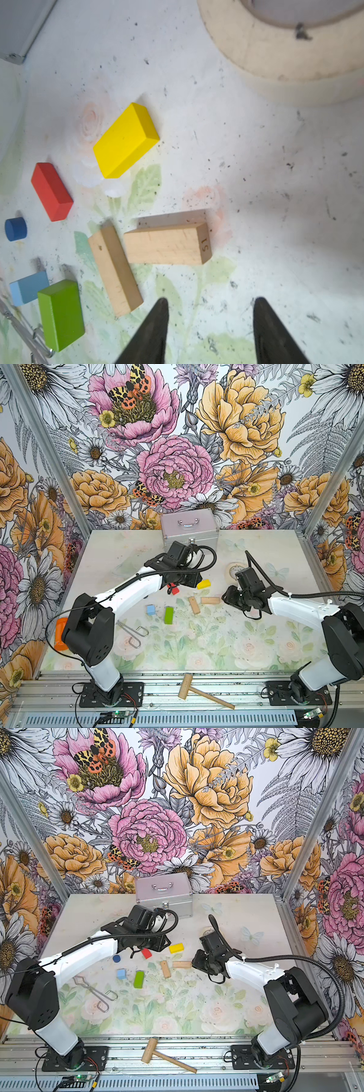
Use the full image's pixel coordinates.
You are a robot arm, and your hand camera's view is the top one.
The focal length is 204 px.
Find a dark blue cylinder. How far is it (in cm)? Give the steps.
Pixel: (15, 228)
Endpoints: (13, 218), (18, 239)
Size in pixels = sqrt((18 - 13)^2 + (239 - 218)^2) = 22 px
Actual size ≈ 2.9 cm
Distance from the camera = focal length * actual size / size in pixels = 204 * 2.9 / 22 = 26.9 cm
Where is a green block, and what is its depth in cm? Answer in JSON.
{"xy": [60, 314], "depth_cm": 22.5}
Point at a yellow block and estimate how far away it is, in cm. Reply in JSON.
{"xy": [127, 140], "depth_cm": 16.0}
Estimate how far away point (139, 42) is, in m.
0.165
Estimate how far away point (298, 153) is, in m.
0.116
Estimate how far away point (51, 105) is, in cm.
23.5
